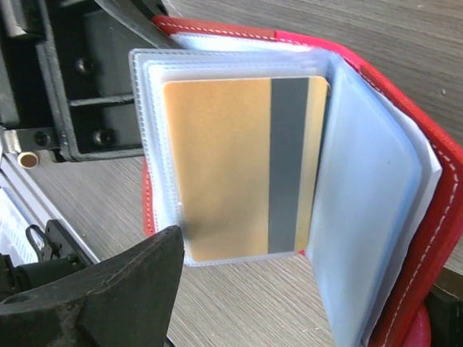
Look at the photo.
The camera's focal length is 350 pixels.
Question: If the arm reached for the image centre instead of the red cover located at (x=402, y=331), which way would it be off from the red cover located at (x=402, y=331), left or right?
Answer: left

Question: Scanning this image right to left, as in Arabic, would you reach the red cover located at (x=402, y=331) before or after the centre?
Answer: before

